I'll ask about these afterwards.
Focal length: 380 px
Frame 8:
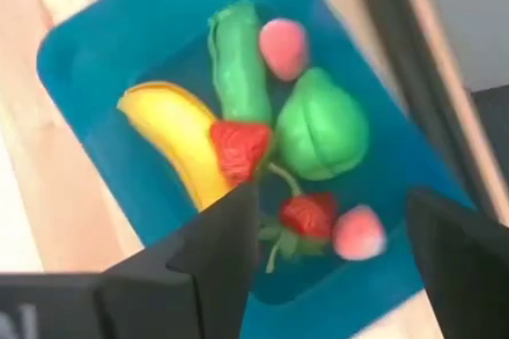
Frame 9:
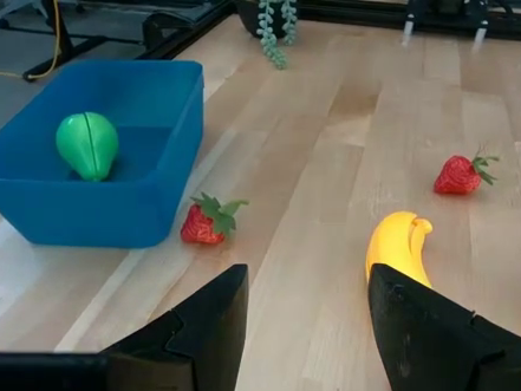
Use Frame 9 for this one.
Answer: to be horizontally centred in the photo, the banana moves left.
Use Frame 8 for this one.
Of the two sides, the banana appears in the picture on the left.
